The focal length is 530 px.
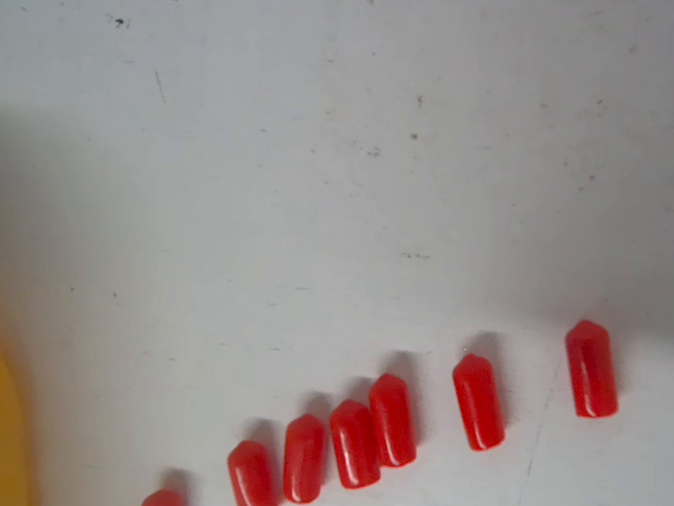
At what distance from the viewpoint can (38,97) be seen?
0.200 metres

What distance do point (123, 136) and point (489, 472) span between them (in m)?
0.150

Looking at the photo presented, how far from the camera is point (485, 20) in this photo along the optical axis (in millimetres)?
147

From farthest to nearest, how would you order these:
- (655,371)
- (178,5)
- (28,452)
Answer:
(28,452), (178,5), (655,371)

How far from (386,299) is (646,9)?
10.1 centimetres

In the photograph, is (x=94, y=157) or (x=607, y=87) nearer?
(x=607, y=87)

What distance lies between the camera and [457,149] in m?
0.150

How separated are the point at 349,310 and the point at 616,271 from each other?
0.253ft

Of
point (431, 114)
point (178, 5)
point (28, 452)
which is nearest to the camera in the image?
point (431, 114)

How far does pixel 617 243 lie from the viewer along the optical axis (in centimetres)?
13.4

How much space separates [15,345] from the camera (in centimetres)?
20.5

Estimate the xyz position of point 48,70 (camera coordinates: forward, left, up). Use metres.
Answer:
(0.198, 0.089, 0.053)

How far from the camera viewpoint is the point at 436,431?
152 mm

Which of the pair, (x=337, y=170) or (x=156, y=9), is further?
(x=156, y=9)

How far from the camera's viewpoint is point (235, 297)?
0.575 ft

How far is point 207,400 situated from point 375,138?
0.094m

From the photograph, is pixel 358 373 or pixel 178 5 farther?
pixel 178 5

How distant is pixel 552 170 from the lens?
0.460 feet

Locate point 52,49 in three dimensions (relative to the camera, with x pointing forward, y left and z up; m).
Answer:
(0.198, 0.088, 0.060)

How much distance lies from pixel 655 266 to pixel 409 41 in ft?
0.294

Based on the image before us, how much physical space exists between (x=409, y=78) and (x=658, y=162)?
0.072m

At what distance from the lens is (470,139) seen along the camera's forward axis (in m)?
0.148

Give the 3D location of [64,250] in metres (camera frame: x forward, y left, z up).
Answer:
(0.197, 0.087, 0.000)
